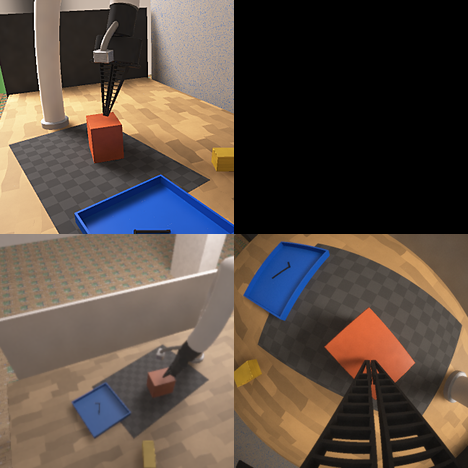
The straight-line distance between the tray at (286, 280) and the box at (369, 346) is two hundred forty-eight millimetres.
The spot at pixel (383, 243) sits two hundred nine millimetres from the camera.
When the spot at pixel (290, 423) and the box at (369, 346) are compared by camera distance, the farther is the spot at pixel (290, 423).
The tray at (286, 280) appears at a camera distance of two hundred fifteen millimetres.
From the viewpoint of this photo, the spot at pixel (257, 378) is two hundred thirty-three millimetres away.
